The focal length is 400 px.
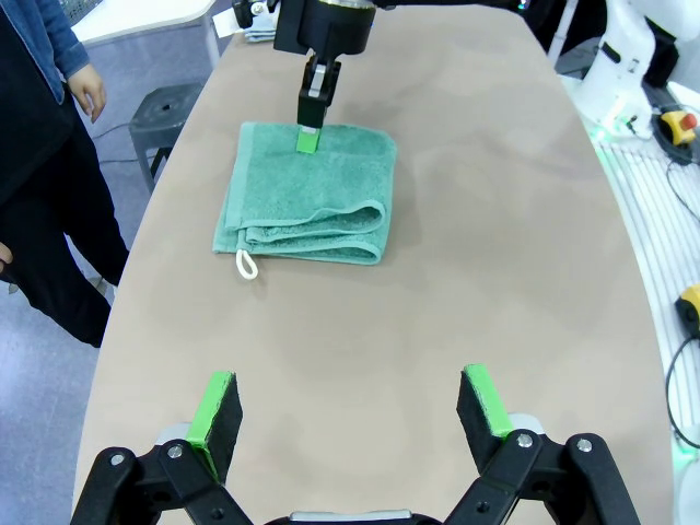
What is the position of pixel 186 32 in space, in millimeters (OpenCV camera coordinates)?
(-1180, -1715, 2351)

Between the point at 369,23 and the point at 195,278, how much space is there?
30.2 cm

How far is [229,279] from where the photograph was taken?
383mm

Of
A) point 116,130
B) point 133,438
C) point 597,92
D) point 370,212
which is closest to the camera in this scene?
point 133,438

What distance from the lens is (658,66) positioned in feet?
2.53

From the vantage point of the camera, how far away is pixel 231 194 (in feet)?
1.40

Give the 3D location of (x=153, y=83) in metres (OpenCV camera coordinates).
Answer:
(-1.185, -1.122, 2.021)

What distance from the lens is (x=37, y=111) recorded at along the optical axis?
53.0cm

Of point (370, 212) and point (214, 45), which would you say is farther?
point (214, 45)

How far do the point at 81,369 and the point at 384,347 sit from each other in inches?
53.43

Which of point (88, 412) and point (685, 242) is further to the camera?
point (685, 242)

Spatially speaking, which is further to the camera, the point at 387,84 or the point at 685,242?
the point at 685,242

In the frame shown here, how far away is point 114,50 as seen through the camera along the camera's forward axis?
229.5 cm

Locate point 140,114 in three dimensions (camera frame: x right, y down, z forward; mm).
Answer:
(-763, -565, 1236)

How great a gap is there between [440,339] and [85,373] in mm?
1374

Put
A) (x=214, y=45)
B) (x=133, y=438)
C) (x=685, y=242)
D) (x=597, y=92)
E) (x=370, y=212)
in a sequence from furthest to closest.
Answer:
(x=214, y=45), (x=597, y=92), (x=685, y=242), (x=370, y=212), (x=133, y=438)

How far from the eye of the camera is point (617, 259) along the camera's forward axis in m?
0.40

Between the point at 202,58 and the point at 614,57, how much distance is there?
2308 millimetres

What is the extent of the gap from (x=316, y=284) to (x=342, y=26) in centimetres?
24.4

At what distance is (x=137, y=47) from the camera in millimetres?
2279

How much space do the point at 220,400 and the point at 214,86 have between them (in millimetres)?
571

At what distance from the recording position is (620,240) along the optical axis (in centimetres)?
41.3

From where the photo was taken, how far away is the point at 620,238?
414mm
